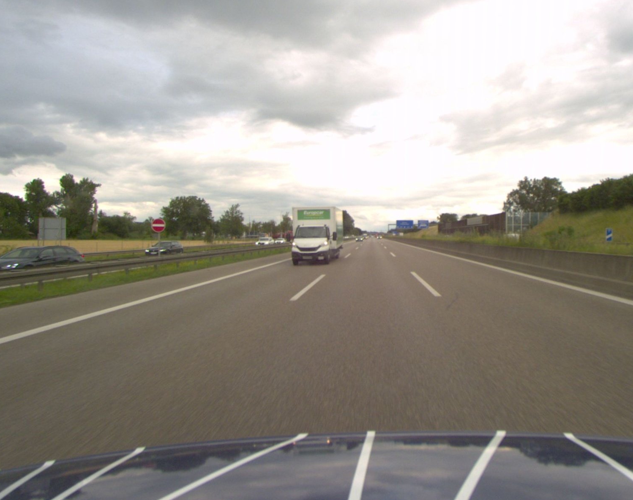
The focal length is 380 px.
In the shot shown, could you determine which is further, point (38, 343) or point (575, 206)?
point (575, 206)

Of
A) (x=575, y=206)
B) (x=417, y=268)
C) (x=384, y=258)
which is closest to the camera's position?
(x=417, y=268)

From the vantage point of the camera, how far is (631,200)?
55.0 m

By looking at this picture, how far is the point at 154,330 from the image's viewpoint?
7668 millimetres

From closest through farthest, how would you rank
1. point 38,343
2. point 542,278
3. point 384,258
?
point 38,343 < point 542,278 < point 384,258

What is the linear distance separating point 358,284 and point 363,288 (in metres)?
0.94

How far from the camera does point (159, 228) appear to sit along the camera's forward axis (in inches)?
894

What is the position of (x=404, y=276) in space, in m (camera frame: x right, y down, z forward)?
(3.51, 1.03, 14.62)

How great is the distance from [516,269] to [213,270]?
1454 centimetres

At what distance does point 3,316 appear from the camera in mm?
9948

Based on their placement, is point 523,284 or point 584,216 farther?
point 584,216

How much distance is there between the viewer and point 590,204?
6549cm

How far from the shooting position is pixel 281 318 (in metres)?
8.14

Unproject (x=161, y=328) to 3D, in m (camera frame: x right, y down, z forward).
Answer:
(-2.84, 1.49, 7.88)

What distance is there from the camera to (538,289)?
10.1m

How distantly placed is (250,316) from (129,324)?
7.64 ft

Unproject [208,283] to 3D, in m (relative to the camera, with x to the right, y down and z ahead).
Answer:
(-3.86, 1.22, 15.23)

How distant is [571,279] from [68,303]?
1402cm

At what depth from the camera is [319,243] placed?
20.8 m

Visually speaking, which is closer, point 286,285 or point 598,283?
point 598,283

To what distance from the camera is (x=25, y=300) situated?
11535mm

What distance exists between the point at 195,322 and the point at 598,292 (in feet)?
31.5

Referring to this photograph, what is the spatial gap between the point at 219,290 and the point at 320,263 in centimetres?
1043
